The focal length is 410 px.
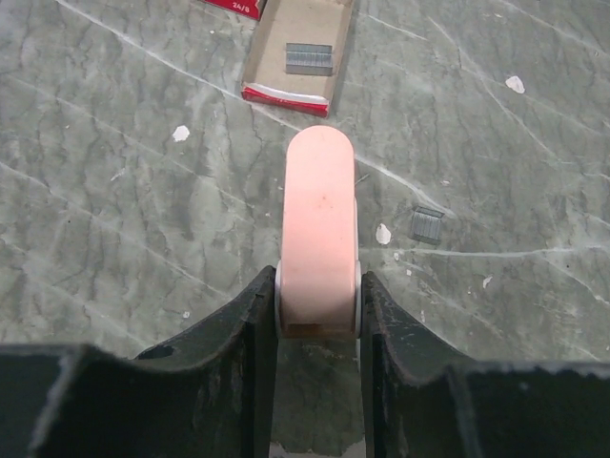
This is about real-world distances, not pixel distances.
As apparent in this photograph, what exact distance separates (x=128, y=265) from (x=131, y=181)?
34mm

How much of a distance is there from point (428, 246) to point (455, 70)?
0.093 meters

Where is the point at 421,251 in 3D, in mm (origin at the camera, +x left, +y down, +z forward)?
(-48, 9, 165)

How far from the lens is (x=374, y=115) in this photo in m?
0.185

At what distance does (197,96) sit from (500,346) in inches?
6.44

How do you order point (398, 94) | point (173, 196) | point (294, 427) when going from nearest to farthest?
1. point (294, 427)
2. point (173, 196)
3. point (398, 94)

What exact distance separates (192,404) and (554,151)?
19.6 centimetres

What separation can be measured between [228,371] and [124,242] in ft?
0.372

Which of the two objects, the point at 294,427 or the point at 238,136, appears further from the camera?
the point at 238,136

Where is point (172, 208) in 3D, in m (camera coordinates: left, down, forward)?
(0.052, -0.008, 0.167)

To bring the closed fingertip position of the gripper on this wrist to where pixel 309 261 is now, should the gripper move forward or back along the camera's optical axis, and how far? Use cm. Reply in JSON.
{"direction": "back", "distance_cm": 2.6}

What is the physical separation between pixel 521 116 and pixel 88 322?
0.669 ft

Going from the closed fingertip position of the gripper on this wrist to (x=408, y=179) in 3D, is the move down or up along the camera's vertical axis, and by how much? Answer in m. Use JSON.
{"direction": "up", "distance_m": 0.040}

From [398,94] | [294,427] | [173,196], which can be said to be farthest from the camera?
[398,94]

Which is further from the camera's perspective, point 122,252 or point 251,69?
point 251,69

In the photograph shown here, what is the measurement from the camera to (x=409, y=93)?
0.190 m

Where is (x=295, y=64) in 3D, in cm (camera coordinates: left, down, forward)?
(0.4, -7.6, 19.0)

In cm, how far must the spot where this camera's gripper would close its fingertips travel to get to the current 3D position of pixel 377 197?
4.5

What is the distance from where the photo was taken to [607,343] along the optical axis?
0.156 meters

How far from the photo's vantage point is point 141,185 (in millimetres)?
170

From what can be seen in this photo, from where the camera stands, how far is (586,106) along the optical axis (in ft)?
0.631

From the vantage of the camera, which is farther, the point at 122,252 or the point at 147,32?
the point at 147,32

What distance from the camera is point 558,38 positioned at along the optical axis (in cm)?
20.5

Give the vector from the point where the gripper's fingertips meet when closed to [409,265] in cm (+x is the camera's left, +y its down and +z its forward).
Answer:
(-3.5, -0.4, 1.4)

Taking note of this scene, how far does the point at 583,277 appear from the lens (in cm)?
16.4

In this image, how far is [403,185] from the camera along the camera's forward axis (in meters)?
0.174

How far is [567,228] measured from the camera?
17.1 centimetres
